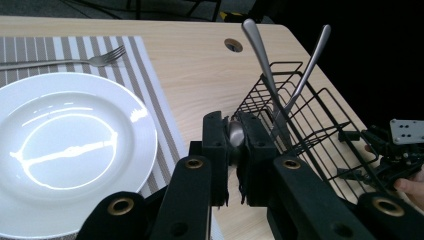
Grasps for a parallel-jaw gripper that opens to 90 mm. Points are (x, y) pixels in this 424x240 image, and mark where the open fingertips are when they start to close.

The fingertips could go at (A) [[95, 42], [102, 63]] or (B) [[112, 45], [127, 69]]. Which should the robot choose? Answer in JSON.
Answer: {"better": "B", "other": "slips"}

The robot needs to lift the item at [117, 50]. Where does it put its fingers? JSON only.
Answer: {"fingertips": [[113, 47], [120, 68]]}

